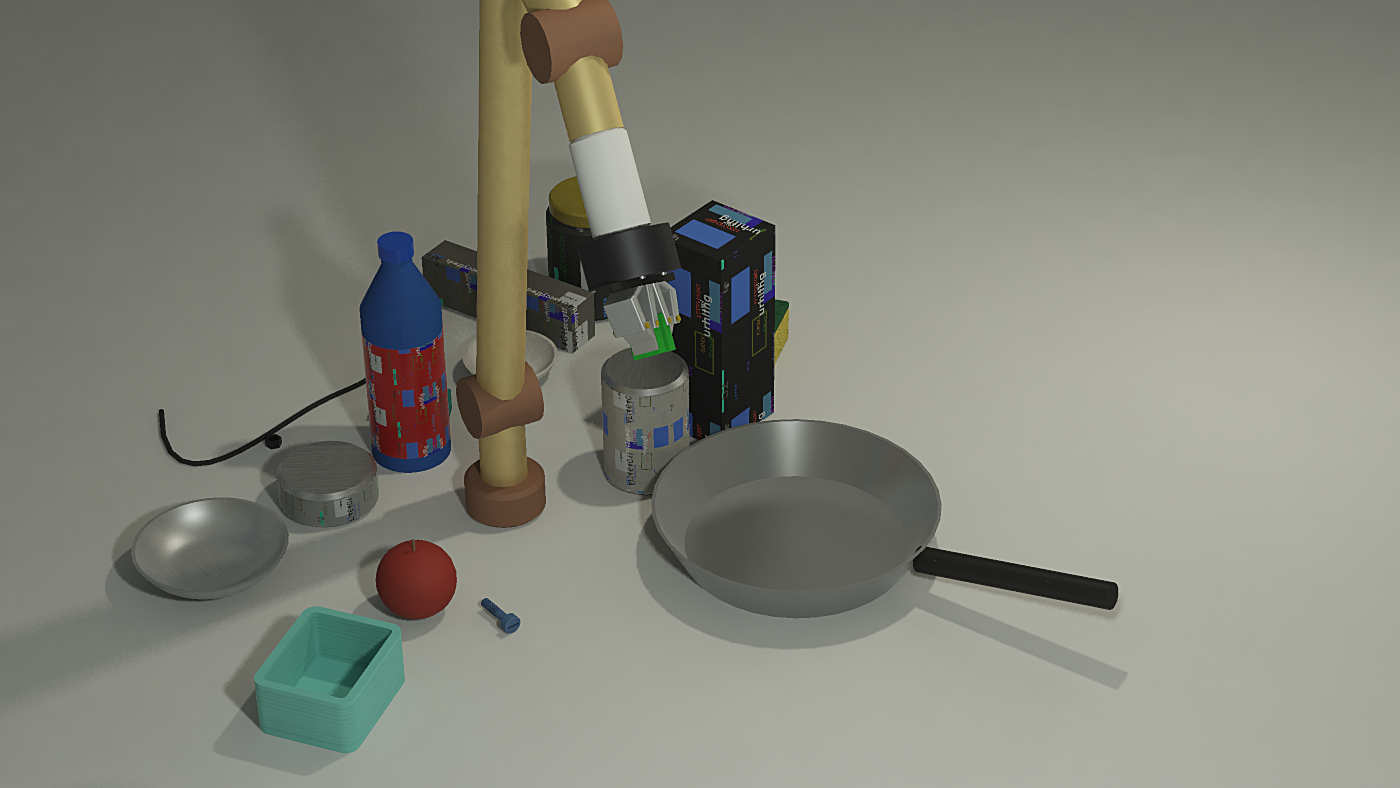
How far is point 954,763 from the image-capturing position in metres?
2.16

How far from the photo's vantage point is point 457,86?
304.5 centimetres

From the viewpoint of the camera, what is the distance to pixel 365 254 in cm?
276.5

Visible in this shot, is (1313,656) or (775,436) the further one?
(775,436)

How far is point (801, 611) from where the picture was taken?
90.10 inches

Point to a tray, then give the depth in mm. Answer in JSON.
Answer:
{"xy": [330, 679], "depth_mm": 2237}

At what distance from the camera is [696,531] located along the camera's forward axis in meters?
2.39

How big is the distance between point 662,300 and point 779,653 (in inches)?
14.45

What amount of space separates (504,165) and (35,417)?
0.61 metres

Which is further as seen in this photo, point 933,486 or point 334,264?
point 334,264

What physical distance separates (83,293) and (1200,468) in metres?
1.06

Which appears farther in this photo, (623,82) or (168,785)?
(623,82)

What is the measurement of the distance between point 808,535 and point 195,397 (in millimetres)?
586

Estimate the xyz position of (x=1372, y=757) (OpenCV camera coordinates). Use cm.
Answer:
(51.0, 27.5, 215.8)

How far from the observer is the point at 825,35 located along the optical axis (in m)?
3.13

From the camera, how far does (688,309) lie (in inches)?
95.81

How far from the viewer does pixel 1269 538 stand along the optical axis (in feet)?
7.82

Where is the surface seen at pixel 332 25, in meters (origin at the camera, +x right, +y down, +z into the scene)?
(-0.408, -0.409, 3.164)
